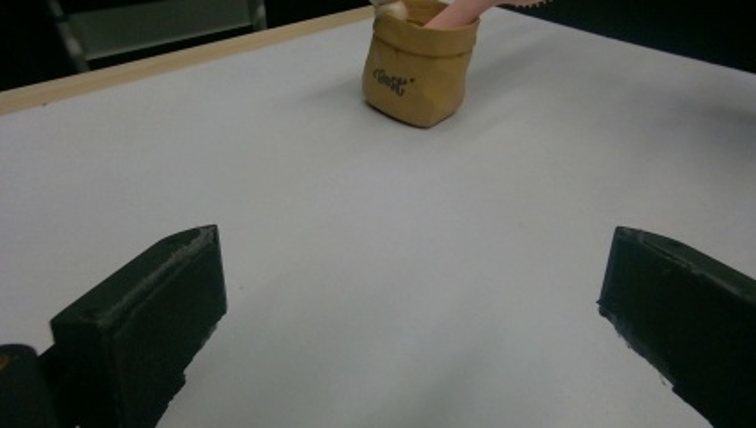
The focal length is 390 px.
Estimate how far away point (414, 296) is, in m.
0.193
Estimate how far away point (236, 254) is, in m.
0.204
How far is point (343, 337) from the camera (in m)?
0.173
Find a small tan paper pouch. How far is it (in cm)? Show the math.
Location: (418, 57)
Edges: (369, 51), (465, 71)
Apparent span = sqrt((465 - 369)^2 + (71 - 51)^2) = 98 px
True span ≈ 7.6 cm
Depth = focal length * true span / apparent span = 390 * 7.6 / 98 = 30.2 cm
